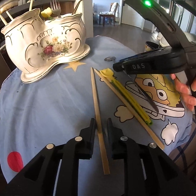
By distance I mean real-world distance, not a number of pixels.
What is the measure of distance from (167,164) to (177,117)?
130 millimetres

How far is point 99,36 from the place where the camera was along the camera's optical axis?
29.6 cm

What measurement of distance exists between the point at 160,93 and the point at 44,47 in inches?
9.38

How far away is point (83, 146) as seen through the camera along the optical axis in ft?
0.231

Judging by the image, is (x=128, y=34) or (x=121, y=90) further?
(x=128, y=34)

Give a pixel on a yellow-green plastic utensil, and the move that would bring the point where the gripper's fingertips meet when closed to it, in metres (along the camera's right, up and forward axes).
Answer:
[125, 91], offset (0.043, 0.046, 0.021)

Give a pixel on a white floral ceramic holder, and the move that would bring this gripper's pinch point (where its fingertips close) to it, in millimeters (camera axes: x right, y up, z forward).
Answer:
(45, 45), offset (-97, 131, -2)

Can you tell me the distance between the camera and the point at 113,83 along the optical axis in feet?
0.543

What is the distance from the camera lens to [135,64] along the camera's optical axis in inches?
3.69

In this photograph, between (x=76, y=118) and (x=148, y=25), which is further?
(x=148, y=25)

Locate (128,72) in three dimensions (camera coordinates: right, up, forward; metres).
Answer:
(0.038, 0.032, 0.107)

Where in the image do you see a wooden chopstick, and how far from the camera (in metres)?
(96, 96), 0.152 metres

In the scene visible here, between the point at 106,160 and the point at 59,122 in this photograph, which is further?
the point at 59,122

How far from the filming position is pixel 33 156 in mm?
93

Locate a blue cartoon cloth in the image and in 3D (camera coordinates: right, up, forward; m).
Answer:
(48,102), at (-0.086, -0.008, 0.146)

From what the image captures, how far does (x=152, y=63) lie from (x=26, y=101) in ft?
0.700

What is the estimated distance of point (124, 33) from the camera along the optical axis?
6.063 feet

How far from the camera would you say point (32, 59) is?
0.411ft

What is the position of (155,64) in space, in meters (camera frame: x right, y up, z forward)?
(0.058, 0.034, 0.076)

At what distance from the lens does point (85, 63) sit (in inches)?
8.13

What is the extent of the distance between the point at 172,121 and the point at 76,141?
0.523 ft
